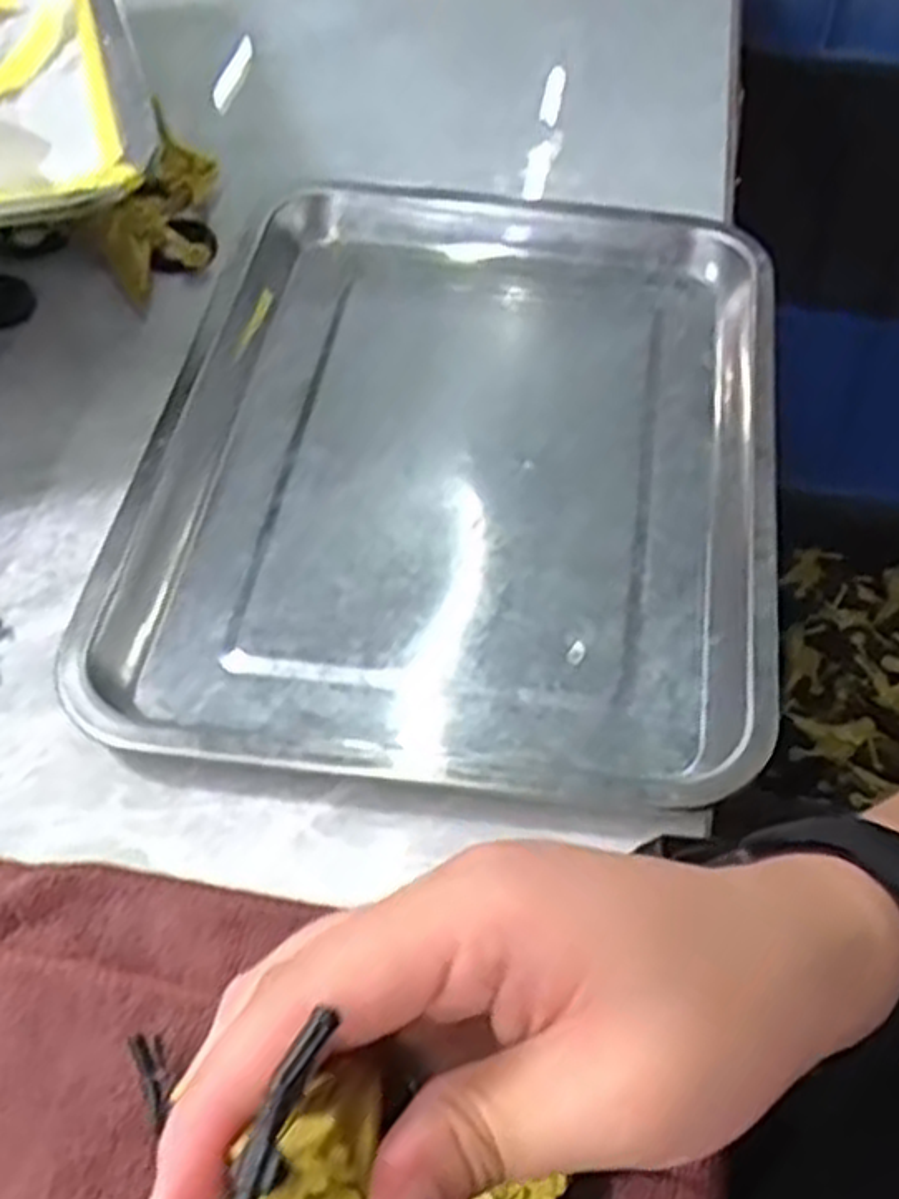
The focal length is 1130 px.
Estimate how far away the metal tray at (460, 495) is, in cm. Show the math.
Edges: (65, 631), (779, 626)
Physical size ≈ 31.0 cm
Apparent size = sqrt((779 - 65)^2 + (631 - 626)^2) = 714 px
Distance = focal length * physical size / apparent size = 1130 * 31.0 / 714 = 49.1 cm
